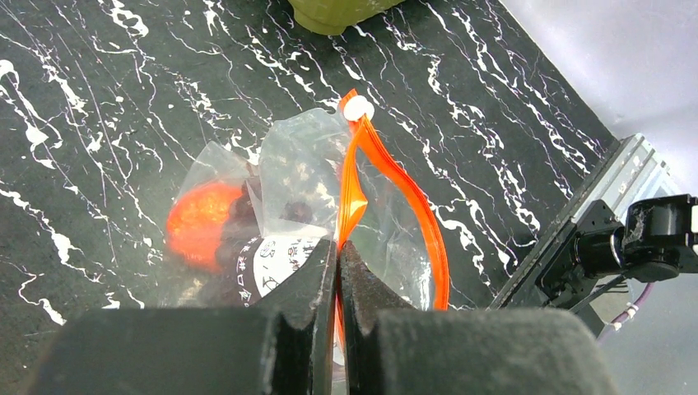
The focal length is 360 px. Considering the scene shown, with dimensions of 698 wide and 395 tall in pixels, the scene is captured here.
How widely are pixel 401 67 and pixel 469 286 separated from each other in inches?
12.12

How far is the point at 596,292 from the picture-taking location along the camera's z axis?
49.3 cm

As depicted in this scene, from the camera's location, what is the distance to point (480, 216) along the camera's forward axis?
0.472 metres

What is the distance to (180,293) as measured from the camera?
331 mm

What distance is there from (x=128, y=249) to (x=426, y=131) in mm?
376

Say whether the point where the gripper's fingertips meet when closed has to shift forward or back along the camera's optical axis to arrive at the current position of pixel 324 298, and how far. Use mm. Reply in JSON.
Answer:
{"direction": "back", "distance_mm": 64}

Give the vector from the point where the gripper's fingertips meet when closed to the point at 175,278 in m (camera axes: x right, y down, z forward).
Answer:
(-0.156, 0.055, 0.185)

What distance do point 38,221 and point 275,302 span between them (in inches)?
13.59

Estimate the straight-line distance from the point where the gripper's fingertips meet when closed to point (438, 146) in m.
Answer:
0.369

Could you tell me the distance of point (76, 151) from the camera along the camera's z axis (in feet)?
1.109

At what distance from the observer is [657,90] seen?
0.568 metres

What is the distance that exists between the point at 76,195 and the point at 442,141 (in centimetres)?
42.2

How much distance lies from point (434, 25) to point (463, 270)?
36.9 cm

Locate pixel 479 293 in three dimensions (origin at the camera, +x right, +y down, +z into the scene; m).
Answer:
(0.170, 0.115, 0.440)

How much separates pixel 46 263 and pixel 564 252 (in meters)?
0.598

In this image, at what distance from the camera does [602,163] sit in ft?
1.921

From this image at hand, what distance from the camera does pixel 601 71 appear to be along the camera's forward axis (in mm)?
603

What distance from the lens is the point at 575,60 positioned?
0.611 m

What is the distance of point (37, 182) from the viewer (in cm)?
32.1

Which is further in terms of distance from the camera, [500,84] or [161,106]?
[500,84]

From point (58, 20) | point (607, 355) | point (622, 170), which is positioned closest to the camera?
point (58, 20)

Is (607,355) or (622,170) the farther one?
(622,170)

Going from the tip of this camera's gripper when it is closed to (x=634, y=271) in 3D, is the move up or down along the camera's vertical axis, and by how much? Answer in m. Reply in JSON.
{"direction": "down", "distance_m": 0.065}

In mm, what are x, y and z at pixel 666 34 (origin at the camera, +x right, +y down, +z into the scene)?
(480, -246, 522)

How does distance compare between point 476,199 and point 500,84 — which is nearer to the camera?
point 476,199

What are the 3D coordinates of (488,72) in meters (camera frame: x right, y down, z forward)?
(0.229, -0.202, 0.555)

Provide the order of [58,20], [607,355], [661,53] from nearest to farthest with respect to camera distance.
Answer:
[58,20] < [607,355] < [661,53]
